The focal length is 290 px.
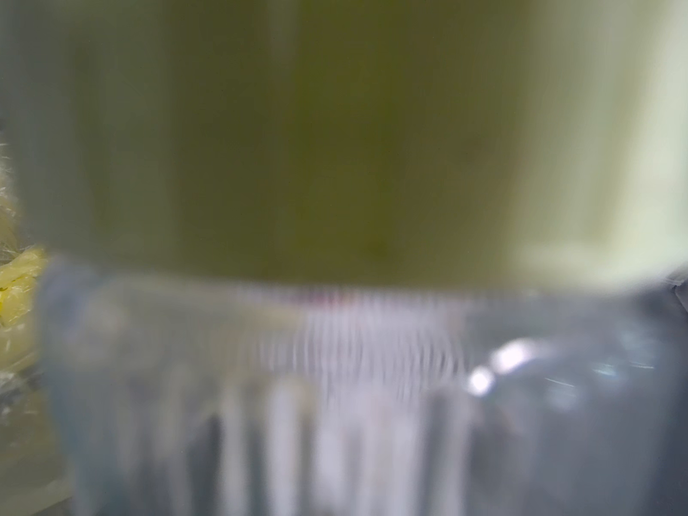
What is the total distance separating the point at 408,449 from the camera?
0.082m

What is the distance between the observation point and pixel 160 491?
0.082 metres

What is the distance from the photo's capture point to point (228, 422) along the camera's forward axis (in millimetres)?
82

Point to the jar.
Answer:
(357,379)

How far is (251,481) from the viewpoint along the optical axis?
75mm

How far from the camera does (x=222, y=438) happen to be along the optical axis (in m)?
0.080

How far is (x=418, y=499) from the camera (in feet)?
0.289

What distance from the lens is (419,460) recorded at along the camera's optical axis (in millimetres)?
84

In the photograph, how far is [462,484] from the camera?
66 millimetres

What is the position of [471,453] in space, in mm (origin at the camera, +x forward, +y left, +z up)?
(92, -39, -56)
